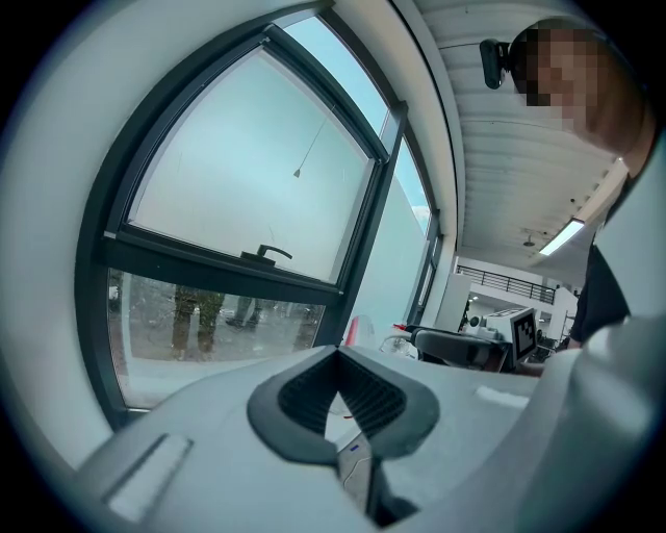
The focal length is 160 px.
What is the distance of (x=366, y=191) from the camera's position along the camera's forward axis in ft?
2.602

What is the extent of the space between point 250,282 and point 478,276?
15.718 feet

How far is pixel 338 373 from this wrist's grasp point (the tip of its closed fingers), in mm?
24

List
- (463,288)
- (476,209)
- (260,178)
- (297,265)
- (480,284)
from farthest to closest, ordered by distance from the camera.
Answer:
(480,284) → (463,288) → (476,209) → (297,265) → (260,178)

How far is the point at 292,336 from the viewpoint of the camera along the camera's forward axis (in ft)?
2.574

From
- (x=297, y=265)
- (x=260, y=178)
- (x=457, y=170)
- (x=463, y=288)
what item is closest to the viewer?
(x=260, y=178)

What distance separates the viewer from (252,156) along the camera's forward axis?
1.359ft

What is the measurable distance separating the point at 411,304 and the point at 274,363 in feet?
7.876

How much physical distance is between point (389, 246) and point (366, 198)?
579mm

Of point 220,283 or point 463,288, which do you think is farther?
point 463,288

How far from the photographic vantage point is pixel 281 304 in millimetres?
696

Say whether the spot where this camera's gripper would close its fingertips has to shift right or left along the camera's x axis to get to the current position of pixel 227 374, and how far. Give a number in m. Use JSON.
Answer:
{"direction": "left", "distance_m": 0.061}

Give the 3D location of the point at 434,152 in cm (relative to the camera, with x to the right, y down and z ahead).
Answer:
(102.2, -118.1, 122.1)

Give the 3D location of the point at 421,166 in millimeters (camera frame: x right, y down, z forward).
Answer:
(980, -1141, 1435)

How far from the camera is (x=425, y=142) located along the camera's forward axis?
1.155m

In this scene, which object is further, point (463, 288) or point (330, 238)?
point (463, 288)

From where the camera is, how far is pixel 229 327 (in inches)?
21.51

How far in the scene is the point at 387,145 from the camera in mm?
828

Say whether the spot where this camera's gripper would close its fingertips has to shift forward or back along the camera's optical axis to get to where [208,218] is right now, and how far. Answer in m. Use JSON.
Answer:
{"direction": "forward", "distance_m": 0.267}

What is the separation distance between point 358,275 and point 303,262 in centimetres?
29.4

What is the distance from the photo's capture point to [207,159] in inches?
12.81

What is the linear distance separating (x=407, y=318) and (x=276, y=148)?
240.5cm

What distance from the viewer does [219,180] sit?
14.49 inches

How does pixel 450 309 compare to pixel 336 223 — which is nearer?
pixel 336 223

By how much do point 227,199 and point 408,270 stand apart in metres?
1.813

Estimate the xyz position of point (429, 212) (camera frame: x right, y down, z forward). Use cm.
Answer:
(143.0, -83.1, 207.7)

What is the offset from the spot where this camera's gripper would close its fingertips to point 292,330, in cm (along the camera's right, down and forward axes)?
(-22.4, 27.6, 66.7)
